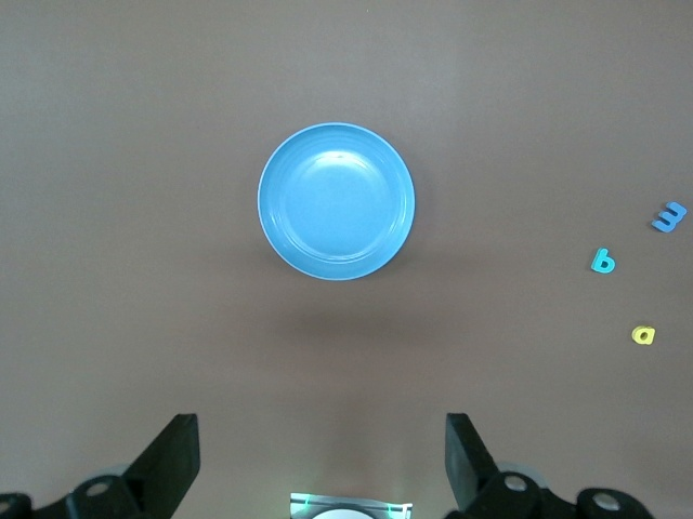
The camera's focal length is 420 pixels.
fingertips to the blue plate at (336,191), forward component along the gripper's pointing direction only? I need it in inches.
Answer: 15.2 inches
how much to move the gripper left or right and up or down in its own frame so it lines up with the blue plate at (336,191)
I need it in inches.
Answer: left 0.3 inches / up 4.8 inches
